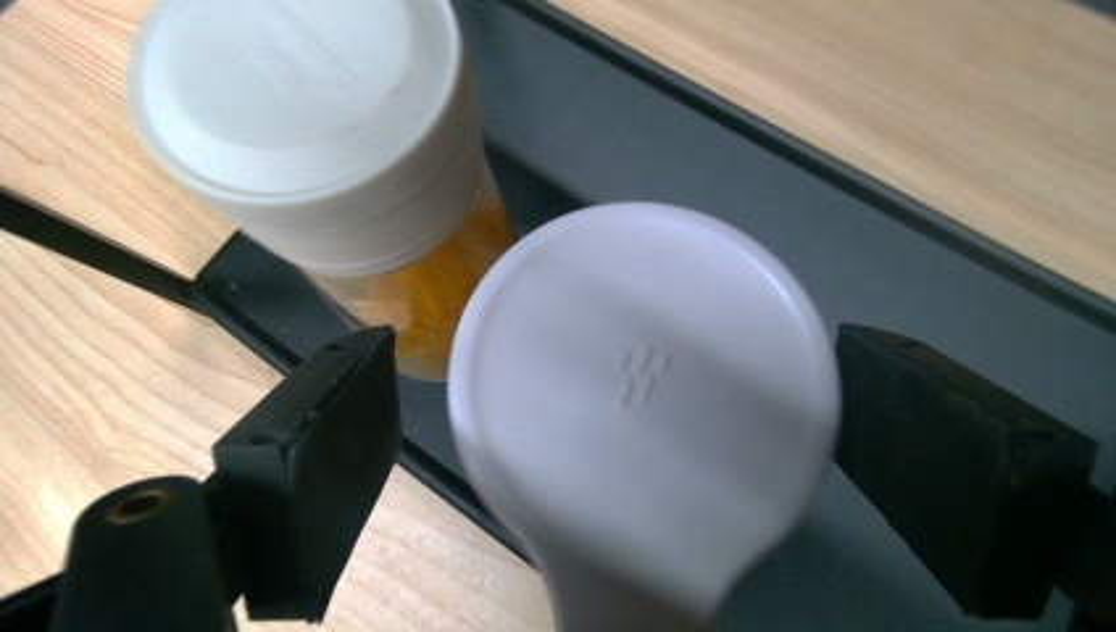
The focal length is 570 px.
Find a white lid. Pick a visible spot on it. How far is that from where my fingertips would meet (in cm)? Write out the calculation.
Where the fingertips would meet: pixel (602, 349), depth ≈ 11.2 cm
White lid: pixel (304, 106), depth ≈ 9.2 cm
Forward = object depth - fingertip depth = 9.2 - 11.2 = -2.0 cm
Right of the fingertips ≈ -5.0 cm
Down from the fingertips ≈ -4.0 cm
Distance = √(forward² + right² + down²) = √((-2.0)² + (-5.0)² + (-4.0)²) = 6.7 cm
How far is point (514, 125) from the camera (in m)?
0.251
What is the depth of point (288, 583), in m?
0.066
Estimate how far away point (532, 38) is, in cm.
26.5
